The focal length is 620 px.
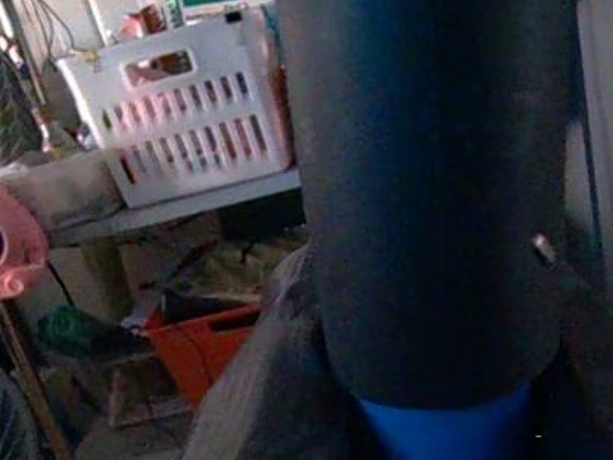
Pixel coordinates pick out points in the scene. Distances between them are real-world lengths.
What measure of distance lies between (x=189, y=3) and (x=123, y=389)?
2.108ft

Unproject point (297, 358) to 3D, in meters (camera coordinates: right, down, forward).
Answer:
(-0.001, 0.014, 0.064)

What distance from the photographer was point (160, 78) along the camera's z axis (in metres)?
0.79

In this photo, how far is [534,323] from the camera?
0.194ft

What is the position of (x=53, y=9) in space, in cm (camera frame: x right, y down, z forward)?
(-47.6, -41.7, 121.4)

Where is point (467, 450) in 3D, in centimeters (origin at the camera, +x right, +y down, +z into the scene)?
(1.7, 2.3, 6.1)

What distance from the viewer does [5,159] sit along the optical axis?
3.672 ft

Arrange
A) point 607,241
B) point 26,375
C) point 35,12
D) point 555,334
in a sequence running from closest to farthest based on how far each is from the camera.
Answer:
1. point 555,334
2. point 607,241
3. point 26,375
4. point 35,12

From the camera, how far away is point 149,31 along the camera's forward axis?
815 mm

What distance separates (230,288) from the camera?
93.4cm

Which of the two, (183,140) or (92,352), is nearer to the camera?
(183,140)

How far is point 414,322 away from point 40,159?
3.051 feet

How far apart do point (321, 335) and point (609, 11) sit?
2.162 ft

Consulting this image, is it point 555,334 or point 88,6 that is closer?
point 555,334

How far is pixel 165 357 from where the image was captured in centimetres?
87.2

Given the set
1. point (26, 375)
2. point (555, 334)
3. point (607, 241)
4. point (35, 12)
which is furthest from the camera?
point (35, 12)

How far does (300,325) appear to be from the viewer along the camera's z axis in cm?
6.8

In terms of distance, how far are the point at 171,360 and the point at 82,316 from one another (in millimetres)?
250

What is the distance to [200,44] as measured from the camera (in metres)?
0.76

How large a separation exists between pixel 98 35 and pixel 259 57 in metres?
0.59

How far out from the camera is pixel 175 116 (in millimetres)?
797

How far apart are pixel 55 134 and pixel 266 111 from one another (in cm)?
44.7

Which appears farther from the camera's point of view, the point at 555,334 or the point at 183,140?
the point at 183,140
